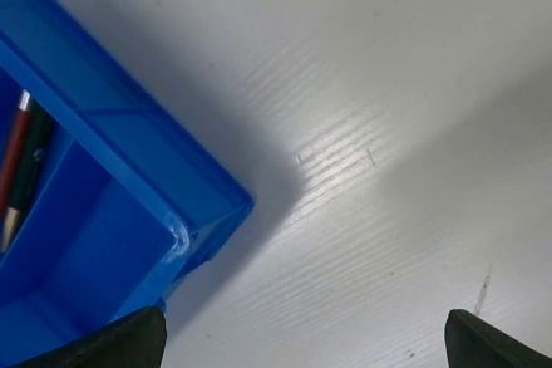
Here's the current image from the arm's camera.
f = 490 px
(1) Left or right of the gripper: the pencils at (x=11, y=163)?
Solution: Left
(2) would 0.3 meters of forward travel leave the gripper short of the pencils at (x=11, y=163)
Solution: No
